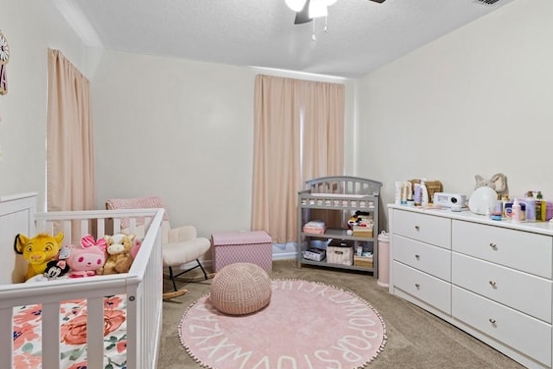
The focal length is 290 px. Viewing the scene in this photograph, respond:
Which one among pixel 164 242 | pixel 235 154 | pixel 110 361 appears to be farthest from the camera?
pixel 235 154

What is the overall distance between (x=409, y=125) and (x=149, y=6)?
259 centimetres

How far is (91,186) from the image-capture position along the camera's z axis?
275 cm

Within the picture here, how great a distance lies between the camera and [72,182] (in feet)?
7.76

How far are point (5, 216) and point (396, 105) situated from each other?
3398 millimetres

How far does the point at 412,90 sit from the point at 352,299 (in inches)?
84.7

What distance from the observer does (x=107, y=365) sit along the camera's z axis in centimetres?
103

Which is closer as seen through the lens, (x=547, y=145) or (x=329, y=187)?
(x=547, y=145)

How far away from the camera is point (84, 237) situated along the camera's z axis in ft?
6.23

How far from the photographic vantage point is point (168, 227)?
298 centimetres

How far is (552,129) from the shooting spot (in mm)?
1876

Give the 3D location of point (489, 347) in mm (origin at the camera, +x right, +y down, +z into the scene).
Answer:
(1316, 1008, 1821)

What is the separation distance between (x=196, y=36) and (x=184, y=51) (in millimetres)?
406

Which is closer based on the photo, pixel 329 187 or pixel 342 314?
pixel 342 314

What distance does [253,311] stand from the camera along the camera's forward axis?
2207 mm

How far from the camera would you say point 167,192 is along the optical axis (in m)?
3.21

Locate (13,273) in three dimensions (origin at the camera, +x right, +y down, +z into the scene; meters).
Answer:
(-1.46, 0.49, 1.64)

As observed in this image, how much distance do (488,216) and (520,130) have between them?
2.30 ft

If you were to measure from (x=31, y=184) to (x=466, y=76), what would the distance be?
3.35 metres

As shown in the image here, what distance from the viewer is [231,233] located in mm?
3322

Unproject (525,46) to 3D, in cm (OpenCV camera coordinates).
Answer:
(173, -96, 200)

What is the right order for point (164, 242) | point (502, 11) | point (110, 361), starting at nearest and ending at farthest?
point (110, 361) < point (502, 11) < point (164, 242)
